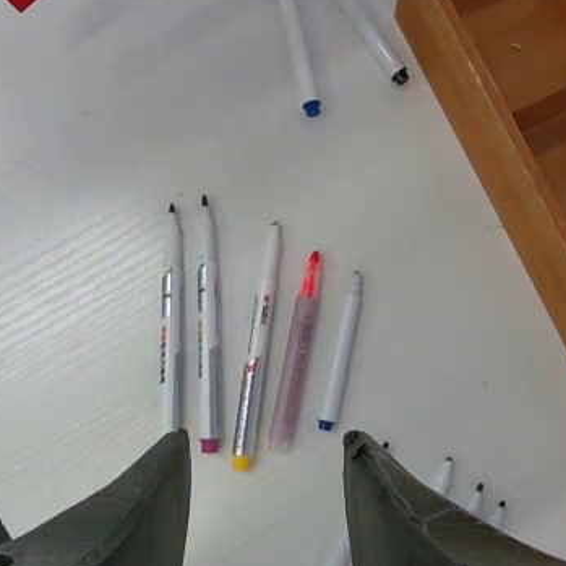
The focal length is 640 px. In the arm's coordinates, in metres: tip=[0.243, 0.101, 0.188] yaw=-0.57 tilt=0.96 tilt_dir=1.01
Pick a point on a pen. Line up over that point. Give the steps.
Pen: at (247, 420)
Spot straight below the gripper: (272, 427)
Offset right in the image ≈ -0.013 m
Offset up in the image ≈ 0.004 m
Image right, in the arm's axes = (cos(yaw), sin(yaw)) = (cos(-0.57), sin(-0.57)) = (0.842, -0.540)
Image up, in the arm's axes = (-sin(yaw), cos(yaw)) = (0.540, 0.842)
Move = offset right × image right + offset up × image up = -0.013 × (0.842, -0.540) + 0.004 × (0.540, 0.842) = (-0.009, 0.010) m
Target = tip + move = (0.243, 0.101) + (-0.009, 0.010) = (0.234, 0.111) m
Length of the move = √((-0.009)² + 0.010²) = 0.013 m
Already lined up (within 0.02 m)? 0.013 < 0.02, so yes
